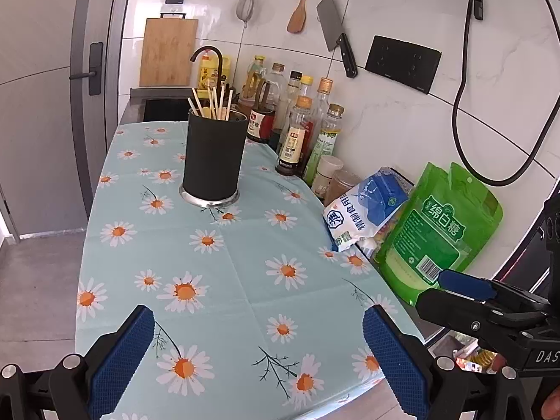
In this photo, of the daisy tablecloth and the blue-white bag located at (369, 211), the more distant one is the blue-white bag.
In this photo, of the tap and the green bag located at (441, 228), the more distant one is the tap.
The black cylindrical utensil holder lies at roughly 41.9 cm from the camera.
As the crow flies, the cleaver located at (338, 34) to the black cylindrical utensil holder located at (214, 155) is 45.4 cm.
